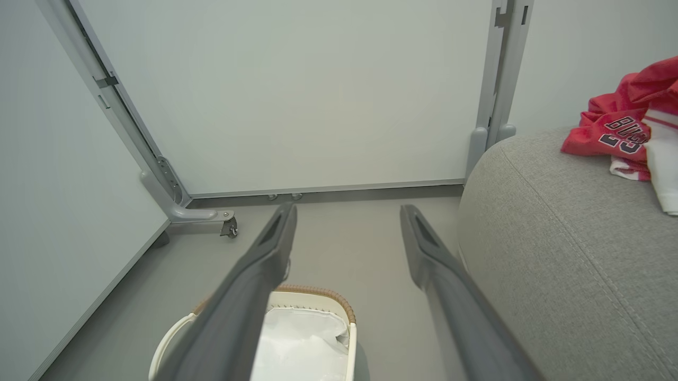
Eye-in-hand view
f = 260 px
Looking through the camera, the spot at pixel x=564, y=163 is about 32.0 cm away.
In camera coordinates, the spot at pixel x=532, y=56 has a depth of 57.1 cm.
The distance from the camera to the spot at pixel x=143, y=319 comes out to 63.6 cm.
Along the optical axis, the spot at pixel x=146, y=243 is offset behind the spot at pixel x=454, y=43 by 16.3 cm.
Between the spot at pixel x=369, y=75 and the spot at pixel x=386, y=214, the one closer to the camera is the spot at pixel x=369, y=75.
Measured point to point, the spot at pixel x=143, y=319 and the spot at pixel x=564, y=163 are 91.0 cm apart.
